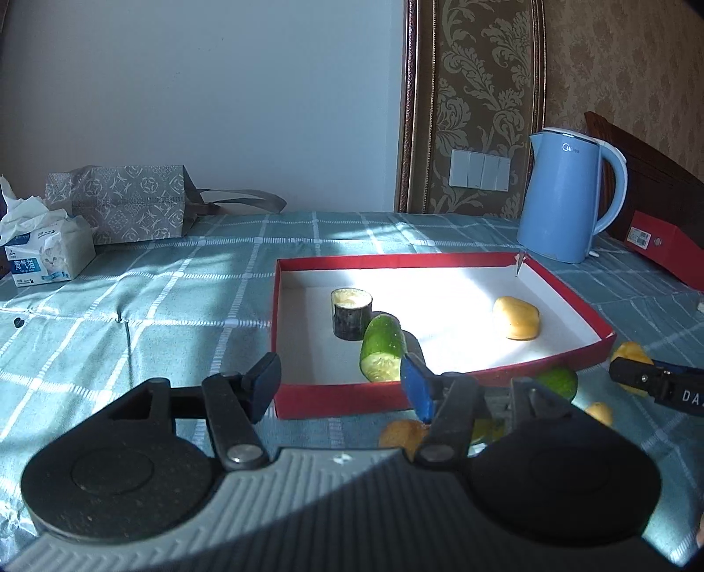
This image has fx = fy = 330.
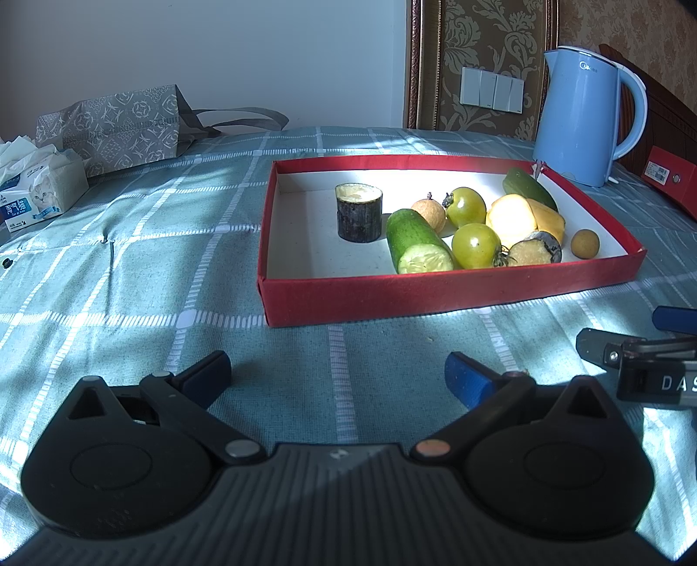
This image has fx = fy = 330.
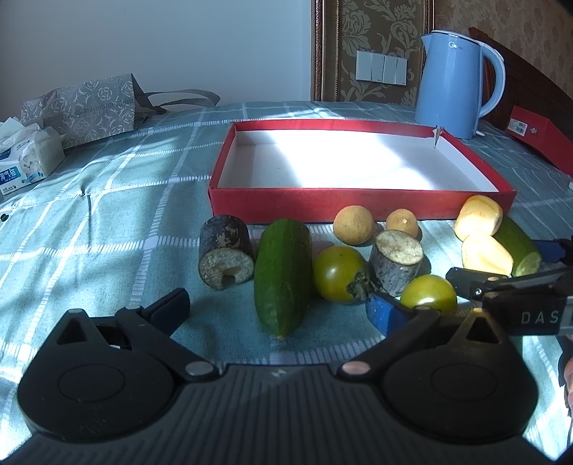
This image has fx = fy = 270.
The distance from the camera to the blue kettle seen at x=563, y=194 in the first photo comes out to 46.2 cm.
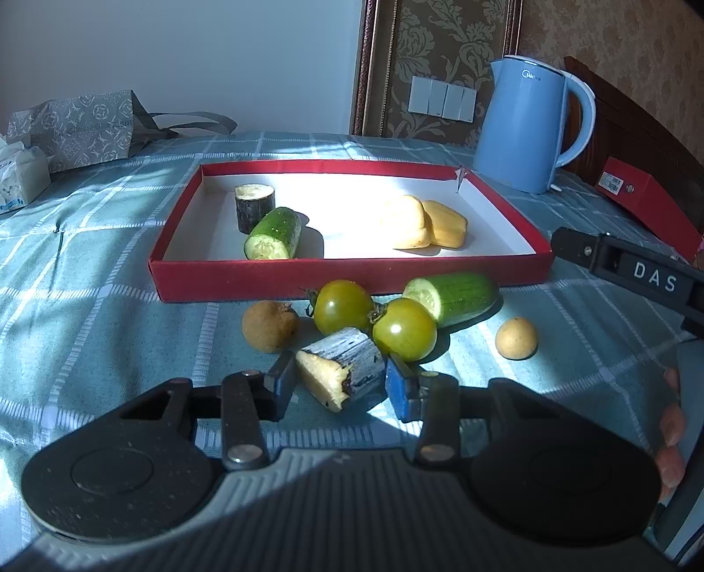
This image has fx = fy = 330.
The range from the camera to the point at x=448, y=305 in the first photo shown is 33.3 cm.
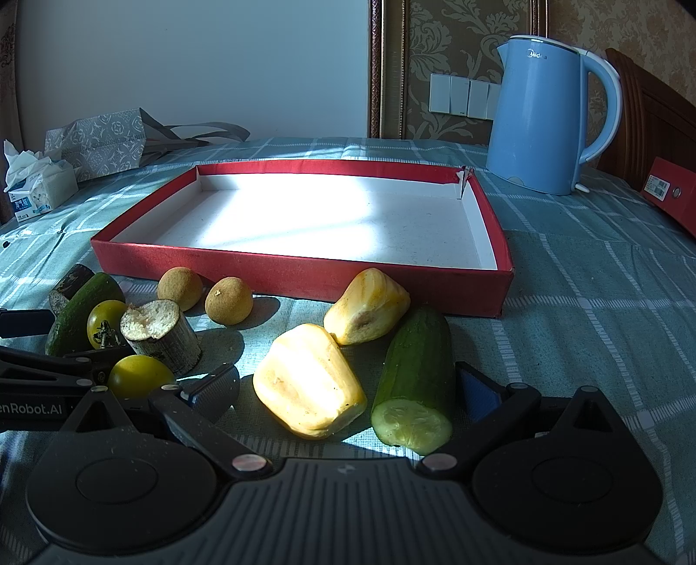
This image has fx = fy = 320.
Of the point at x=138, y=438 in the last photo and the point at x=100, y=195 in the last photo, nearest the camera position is the point at x=138, y=438 in the last photo.
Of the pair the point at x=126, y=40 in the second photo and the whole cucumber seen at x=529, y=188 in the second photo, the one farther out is the point at x=126, y=40 in the second photo.
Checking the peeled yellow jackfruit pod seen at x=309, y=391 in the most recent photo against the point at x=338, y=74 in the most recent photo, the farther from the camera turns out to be the point at x=338, y=74 in the most recent photo.
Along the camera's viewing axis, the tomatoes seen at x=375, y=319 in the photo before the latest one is 17.7 cm out.
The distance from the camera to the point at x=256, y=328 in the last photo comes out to 18.5 cm.
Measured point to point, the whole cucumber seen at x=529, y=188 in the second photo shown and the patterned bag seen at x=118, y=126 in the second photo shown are 55.9 cm apart.
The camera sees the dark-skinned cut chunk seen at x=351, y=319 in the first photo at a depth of 26.7 cm.
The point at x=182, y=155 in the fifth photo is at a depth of 53.6 cm.
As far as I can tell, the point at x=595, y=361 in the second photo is 13.6 cm from the camera.
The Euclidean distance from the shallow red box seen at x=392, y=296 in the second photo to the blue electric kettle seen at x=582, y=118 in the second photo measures 49.1 cm.
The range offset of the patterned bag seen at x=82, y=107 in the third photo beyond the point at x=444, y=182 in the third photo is 10.3 cm.
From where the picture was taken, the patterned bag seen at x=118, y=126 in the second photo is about 37.7 cm away.
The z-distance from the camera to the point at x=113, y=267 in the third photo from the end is 17.2 cm.
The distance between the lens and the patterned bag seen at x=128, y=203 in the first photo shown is 44.5 cm.
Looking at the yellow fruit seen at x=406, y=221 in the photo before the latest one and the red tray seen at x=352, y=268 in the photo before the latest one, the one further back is the yellow fruit.
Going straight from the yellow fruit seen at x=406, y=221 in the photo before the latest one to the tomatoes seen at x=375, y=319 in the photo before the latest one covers 11.2 cm.
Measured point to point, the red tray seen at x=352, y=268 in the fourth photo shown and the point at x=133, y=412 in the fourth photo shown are 15.5 cm apart.
